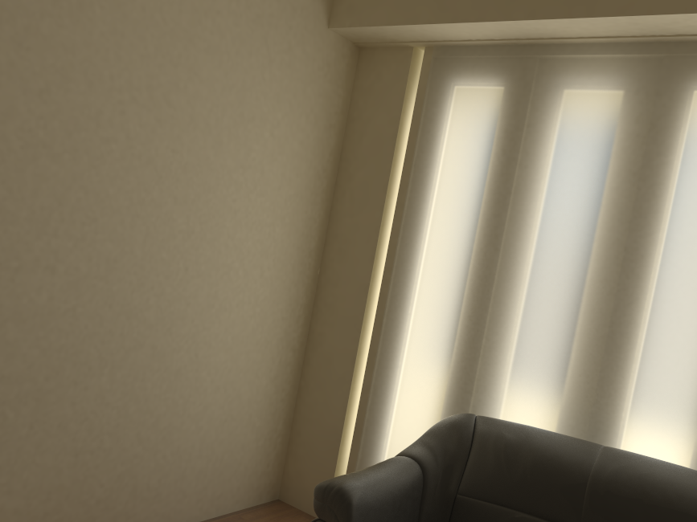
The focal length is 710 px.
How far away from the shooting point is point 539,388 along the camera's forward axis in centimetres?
323

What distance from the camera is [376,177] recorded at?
12.6 ft

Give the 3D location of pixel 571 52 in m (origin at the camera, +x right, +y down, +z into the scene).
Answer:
(1.01, -0.94, 3.27)

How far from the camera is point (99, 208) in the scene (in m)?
2.80

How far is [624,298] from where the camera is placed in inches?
120

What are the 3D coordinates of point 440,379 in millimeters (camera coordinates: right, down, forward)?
(454, 583, 3511)

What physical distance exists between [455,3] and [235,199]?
4.47 feet

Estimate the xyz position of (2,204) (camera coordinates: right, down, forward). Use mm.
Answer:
(-1218, -200, 2480)

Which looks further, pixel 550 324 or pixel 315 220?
pixel 315 220

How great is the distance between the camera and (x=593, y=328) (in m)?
3.11

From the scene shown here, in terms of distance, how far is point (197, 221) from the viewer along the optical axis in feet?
10.6

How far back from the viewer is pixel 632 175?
10.1ft

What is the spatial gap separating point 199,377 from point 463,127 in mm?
1775

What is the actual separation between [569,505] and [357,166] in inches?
80.7

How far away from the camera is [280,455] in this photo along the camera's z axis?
158 inches

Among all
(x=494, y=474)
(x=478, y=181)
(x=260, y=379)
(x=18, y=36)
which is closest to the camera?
(x=18, y=36)

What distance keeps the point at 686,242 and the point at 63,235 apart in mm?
2468

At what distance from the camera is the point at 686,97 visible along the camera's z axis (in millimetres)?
2980

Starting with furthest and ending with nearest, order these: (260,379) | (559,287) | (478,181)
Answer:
(260,379), (478,181), (559,287)

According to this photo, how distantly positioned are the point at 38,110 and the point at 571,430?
2517 mm

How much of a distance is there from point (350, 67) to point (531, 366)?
1879 millimetres

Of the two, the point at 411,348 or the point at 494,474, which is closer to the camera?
the point at 494,474

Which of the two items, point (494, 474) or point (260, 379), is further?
point (260, 379)
